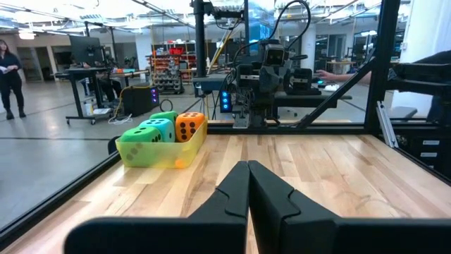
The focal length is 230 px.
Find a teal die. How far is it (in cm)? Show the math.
Position in the image: (162, 123)
Opposite edges: (149, 120), (174, 136)
Span in pixels = √((174 - 149)² + (136 - 120)²) = 30 px
Physical span ≈ 8.4 cm
Distance = focal length × physical span / span in pixels = 230 × 8.4 / 30 = 64.4 cm
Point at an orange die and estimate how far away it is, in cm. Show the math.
Position in the image: (190, 120)
Opposite edges: (176, 136), (196, 112)
Span in pixels = √((196 - 176)² + (136 - 112)²) = 31 px
Physical span ≈ 9.8 cm
Distance = focal length × physical span / span in pixels = 230 × 9.8 / 31 = 72.7 cm
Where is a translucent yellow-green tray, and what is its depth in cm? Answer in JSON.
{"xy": [143, 154], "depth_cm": 53.9}
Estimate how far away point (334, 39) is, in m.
4.695
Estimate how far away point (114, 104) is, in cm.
455.0
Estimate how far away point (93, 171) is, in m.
0.510
